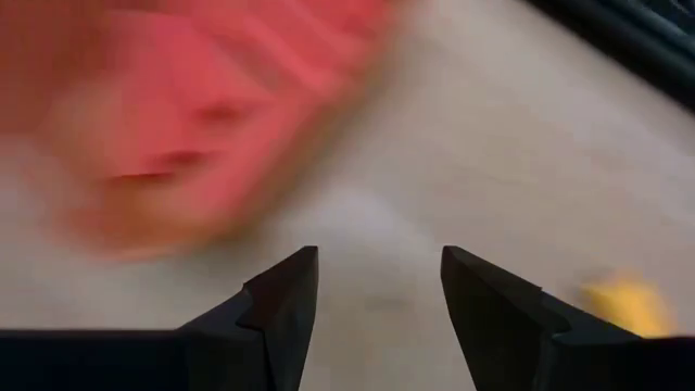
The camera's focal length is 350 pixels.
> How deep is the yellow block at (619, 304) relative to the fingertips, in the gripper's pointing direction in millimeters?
56 mm.
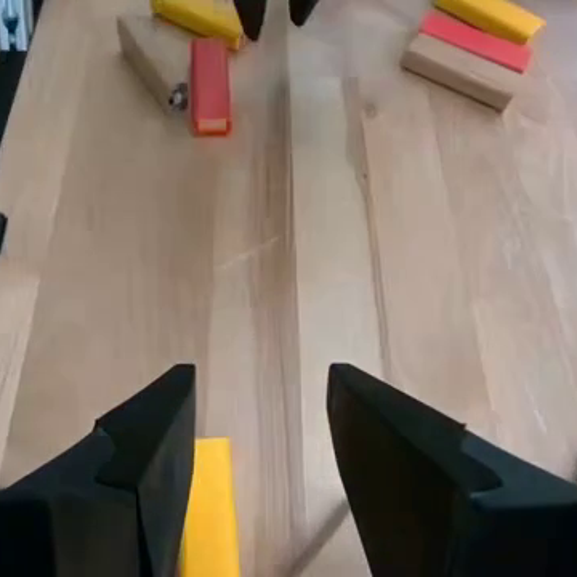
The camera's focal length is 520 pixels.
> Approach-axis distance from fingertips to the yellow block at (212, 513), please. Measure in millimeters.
74 mm.
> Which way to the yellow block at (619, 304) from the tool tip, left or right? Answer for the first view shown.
Right.
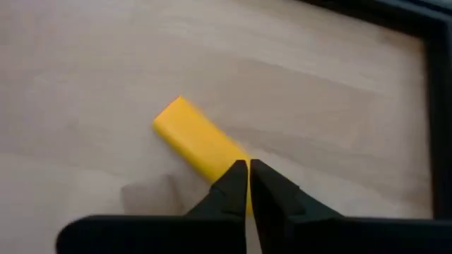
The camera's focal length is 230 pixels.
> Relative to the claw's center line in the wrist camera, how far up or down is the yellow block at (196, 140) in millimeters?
5 mm up.
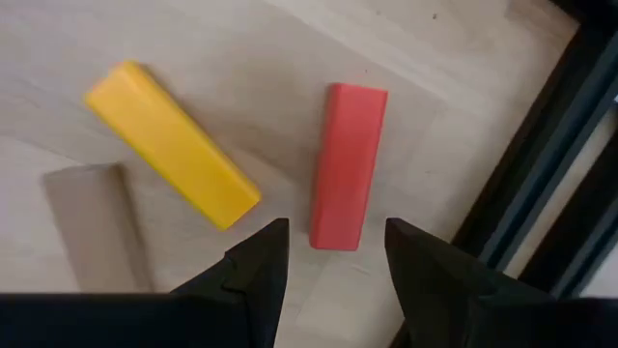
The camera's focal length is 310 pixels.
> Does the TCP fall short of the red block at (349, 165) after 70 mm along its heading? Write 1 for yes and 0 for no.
0
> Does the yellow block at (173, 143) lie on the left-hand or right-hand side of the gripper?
Left.
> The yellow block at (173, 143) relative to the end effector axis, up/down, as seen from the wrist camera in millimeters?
24 mm up.
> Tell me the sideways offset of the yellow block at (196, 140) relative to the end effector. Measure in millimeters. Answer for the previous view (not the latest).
28 mm left.
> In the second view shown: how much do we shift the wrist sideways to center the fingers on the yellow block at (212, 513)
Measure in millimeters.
13 mm left.
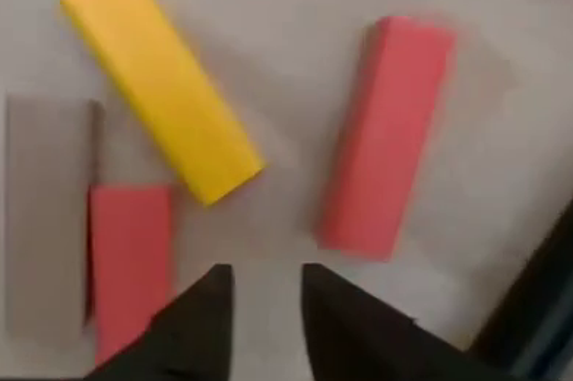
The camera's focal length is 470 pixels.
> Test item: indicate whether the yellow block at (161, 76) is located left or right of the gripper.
Left.
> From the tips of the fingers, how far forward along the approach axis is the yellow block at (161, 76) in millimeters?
46 mm.
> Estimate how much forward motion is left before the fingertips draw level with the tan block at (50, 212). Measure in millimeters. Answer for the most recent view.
36 mm.
